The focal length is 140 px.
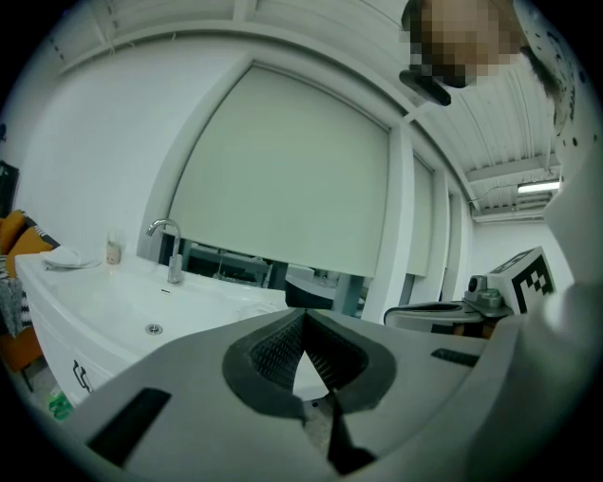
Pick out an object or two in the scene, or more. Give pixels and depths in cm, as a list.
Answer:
- faucet [175,268]: 43.8 cm

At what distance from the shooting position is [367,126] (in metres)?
1.109

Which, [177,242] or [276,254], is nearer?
[177,242]

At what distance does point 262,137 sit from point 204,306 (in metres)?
1.005

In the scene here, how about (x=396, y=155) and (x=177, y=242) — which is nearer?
(x=177, y=242)

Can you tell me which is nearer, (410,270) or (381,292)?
(381,292)

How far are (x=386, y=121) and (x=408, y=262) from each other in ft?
5.112

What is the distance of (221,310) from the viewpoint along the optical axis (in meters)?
0.455

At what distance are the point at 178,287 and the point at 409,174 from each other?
6.094ft

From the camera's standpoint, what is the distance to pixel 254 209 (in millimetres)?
809

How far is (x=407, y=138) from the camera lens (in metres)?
1.138

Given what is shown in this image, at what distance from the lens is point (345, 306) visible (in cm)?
139.1

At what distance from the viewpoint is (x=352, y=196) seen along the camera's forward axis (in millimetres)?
1037

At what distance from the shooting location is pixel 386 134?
1.207m

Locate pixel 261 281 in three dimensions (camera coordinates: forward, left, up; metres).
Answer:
(1.370, 0.396, -0.403)

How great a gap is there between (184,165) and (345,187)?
1.092 m

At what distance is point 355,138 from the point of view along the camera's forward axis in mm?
1055

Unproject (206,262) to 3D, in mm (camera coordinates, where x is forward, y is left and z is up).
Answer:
(1199, 894, -204)
